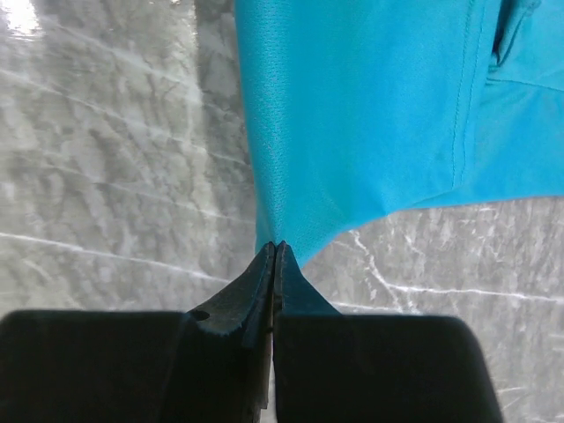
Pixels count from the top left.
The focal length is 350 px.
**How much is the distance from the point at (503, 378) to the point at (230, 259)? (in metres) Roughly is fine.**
0.34 m.

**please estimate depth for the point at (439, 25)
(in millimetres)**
206 mm.

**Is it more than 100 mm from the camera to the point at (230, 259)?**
Yes.

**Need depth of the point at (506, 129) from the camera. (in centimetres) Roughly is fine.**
26 cm.

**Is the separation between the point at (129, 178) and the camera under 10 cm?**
No.

